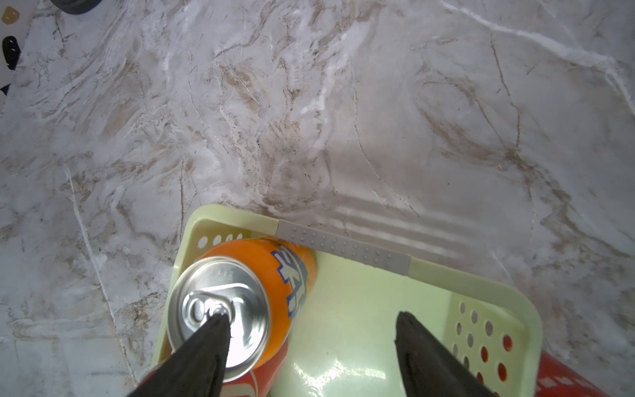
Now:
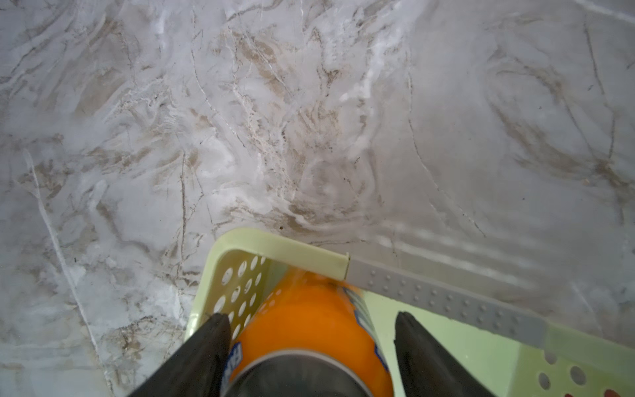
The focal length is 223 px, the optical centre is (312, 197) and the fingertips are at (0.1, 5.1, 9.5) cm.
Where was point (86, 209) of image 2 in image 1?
[109, 208]
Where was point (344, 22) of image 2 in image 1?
[303, 52]
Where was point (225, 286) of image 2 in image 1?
[200, 249]
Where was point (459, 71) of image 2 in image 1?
[393, 84]
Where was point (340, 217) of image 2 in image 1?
[302, 205]
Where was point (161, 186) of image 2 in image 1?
[165, 187]
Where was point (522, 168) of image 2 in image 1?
[446, 158]
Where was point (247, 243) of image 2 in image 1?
[213, 214]
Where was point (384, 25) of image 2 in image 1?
[334, 53]
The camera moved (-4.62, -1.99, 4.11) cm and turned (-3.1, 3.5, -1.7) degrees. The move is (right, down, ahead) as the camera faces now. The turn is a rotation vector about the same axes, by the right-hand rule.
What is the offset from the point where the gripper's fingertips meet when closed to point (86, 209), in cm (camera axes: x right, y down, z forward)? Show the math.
Same point in image 1: (109, 208)
Lens distortion: small
Corrected for the turn = (109, 208) rotated by (3.1, -3.5, 1.7) degrees = (83, 190)
Shift in y = 190 - 209 = -19 px
Pixels from centre = 190 - 197 = -7 px
Depth = (focal length * move down - pixels from centre * move ahead) / shift = (223 * (-1.99) - (-7) * 4.11) / (-19) = (-443.77 - (-28.77)) / (-19) = -415 / (-19) = 21.8 cm
Right of the camera = (x - centre x) * depth / focal length = (86 - 312) * 21.8 / 223 = -22.1 cm
Down from the camera = (y - centre y) * depth / focal length = (209 - 197) * 21.8 / 223 = 1.2 cm
From the fingertips = (right, down, depth) - fingertips = (-22.1, 1.2, 21.8) - (0.1, 5.1, 9.5) = (-22.2, -3.9, 12.3) cm
If I closed now, would that point be between the fingertips? no
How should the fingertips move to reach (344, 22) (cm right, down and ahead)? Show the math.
Same point in image 1: (303, 52)
Lens distortion: small
Corrected for the turn = (303, 52) rotated by (3.1, -3.5, 1.7) degrees = (293, 33)
Shift in x = 293 - 344 = -51 px
Pixels from centre = 293 - 312 = -19 px
Depth = (focal length * move right - pixels from centre * move ahead) / shift = (223 * (-4.62) - (-19) * 4.11) / (-51) = (-1030.26 - (-78.09)) / (-51) = -952.17 / (-51) = 18.7 cm
Right of the camera ~ 2.7 cm
Down from the camera ~ -13.7 cm
From the fingertips = (right, down, depth) - fingertips = (2.7, -13.7, 18.7) - (0.1, 5.1, 9.5) = (2.6, -18.8, 9.2) cm
If I closed now, would that point be between the fingertips? no
